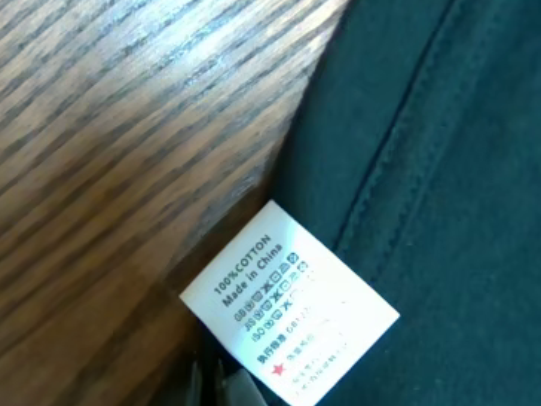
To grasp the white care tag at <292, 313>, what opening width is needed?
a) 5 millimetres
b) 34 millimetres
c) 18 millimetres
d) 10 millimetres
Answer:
b
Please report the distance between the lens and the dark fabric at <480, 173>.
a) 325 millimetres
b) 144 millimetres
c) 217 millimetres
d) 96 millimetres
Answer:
d
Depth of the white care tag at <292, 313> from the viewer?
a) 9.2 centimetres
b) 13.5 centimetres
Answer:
a
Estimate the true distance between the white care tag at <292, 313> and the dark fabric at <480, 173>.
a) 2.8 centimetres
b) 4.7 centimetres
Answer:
b
